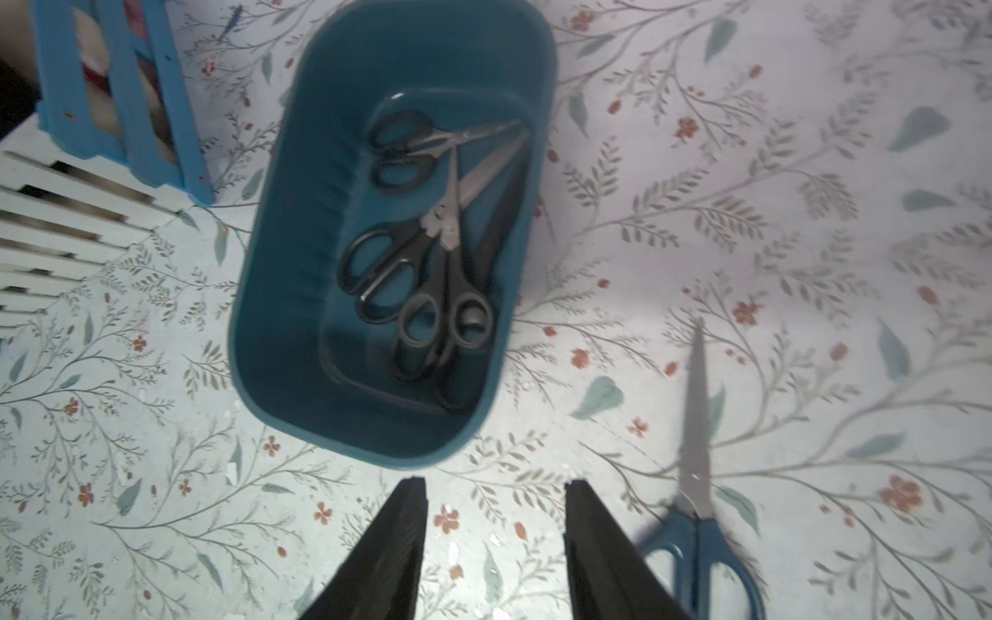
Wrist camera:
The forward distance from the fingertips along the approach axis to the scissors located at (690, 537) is 5.3 cm.
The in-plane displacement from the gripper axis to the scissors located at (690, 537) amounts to 10.6 cm right and 9.9 cm down.
